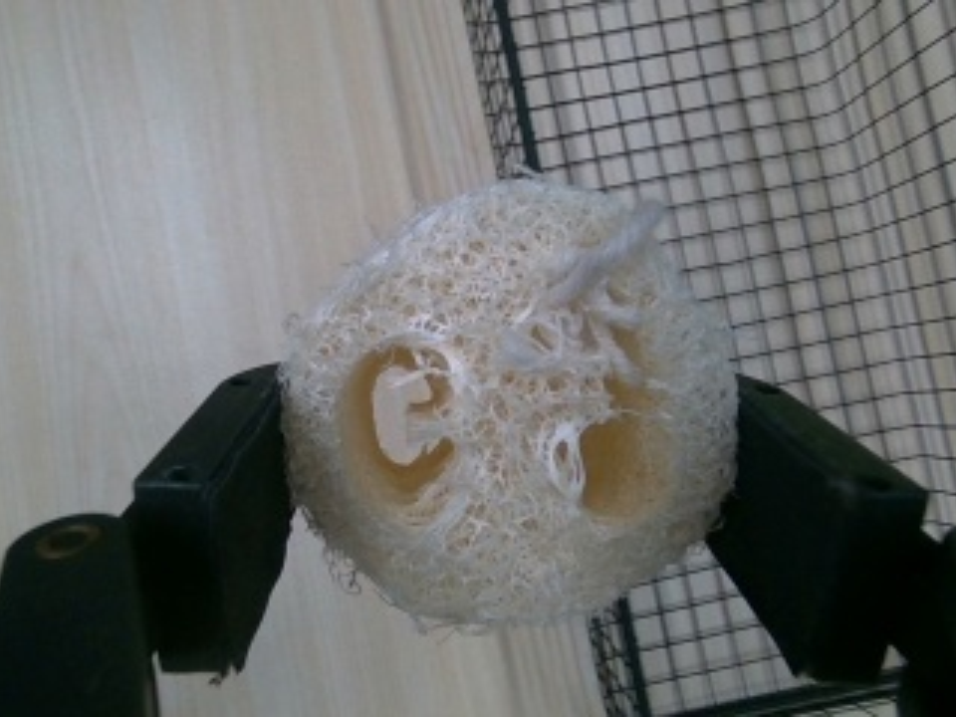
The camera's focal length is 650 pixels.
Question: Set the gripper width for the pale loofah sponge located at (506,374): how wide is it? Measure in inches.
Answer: 2 inches

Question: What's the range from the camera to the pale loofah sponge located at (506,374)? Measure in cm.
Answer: 7 centimetres

